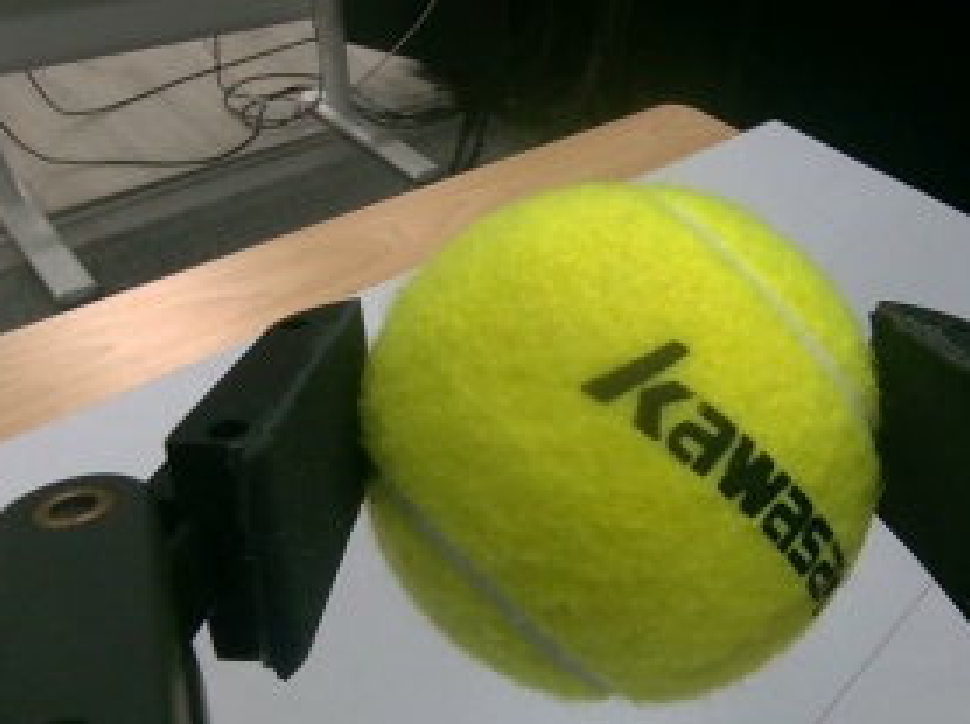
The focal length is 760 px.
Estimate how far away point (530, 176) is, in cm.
56.5
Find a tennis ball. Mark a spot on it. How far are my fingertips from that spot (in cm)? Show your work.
Where the fingertips would meet: at (600, 387), depth ≈ 10.8 cm
Tennis ball: at (621, 379), depth ≈ 6.7 cm
Ahead = object depth − fingertip depth = 6.7 − 10.8 = -4.1 cm
Right of the fingertips ≈ 0.0 cm
Down from the fingertips ≈ 0.1 cm
Total distance = √(ahead² + right² + down²) = √((-4.1)² + 0.0² + 0.1²) = 4.1 cm
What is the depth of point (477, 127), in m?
2.036
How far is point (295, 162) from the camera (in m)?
1.863
